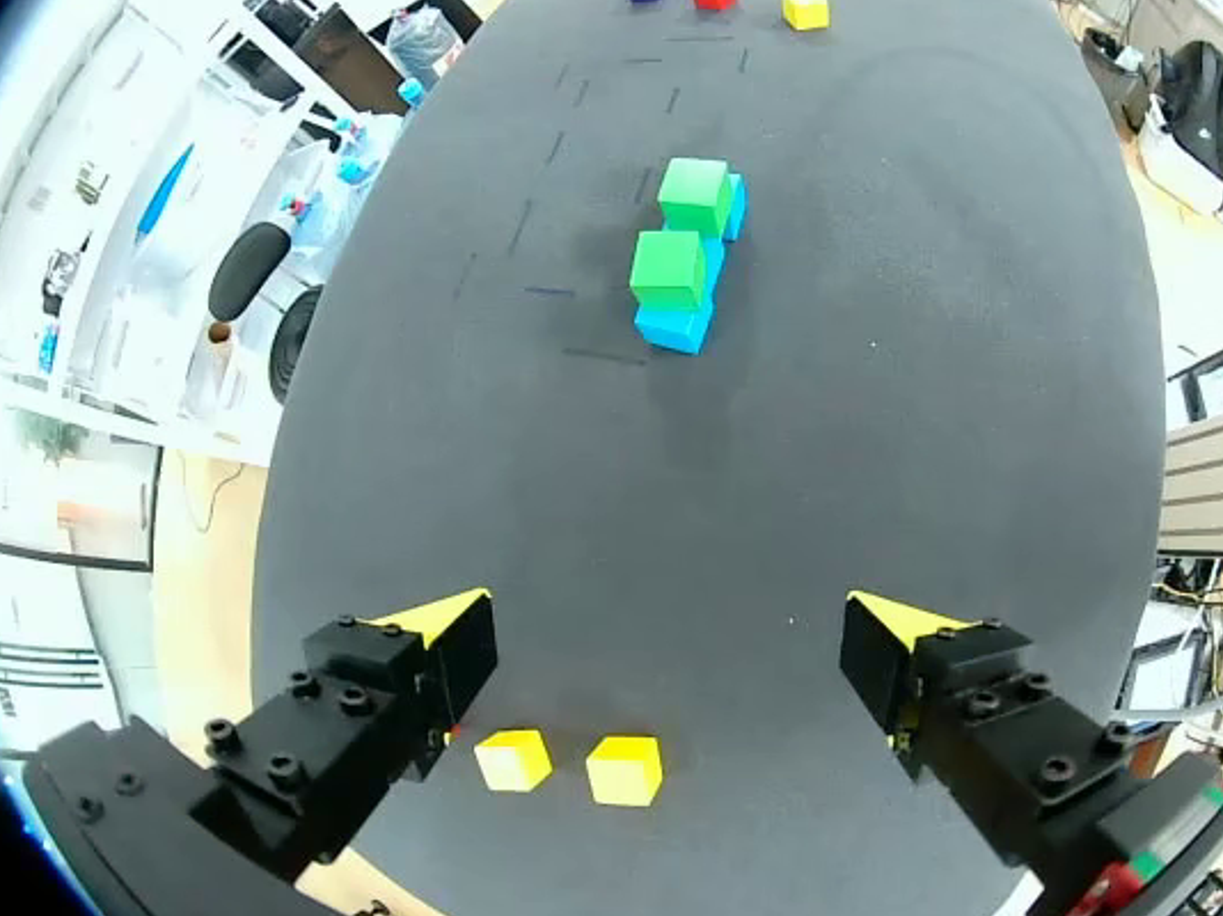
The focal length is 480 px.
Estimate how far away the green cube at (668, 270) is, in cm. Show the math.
Real span ≈ 3.3 cm
Edges: (633, 270), (704, 270)
Span in pixels = 704 - 633 = 71 px
Distance = focal length × real span / span in pixels = 480 × 3.3 / 71 = 22.3 cm
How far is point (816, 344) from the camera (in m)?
0.25
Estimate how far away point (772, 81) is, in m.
0.29
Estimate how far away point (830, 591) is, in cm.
22.2
